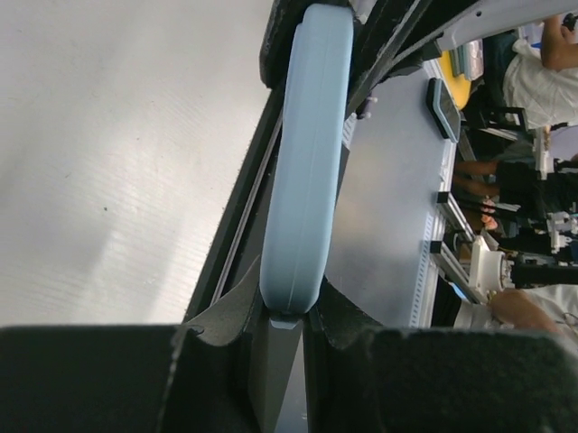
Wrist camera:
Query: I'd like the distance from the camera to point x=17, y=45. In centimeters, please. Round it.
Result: 22 centimeters.
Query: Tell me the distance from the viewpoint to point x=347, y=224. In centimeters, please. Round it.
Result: 52 centimeters.
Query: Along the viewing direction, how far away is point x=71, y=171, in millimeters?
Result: 244 millimeters.
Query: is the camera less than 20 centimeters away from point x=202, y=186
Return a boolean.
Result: False
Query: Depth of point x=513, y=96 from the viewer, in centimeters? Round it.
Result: 182 centimeters.
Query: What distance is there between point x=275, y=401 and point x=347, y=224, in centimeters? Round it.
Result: 26 centimeters.
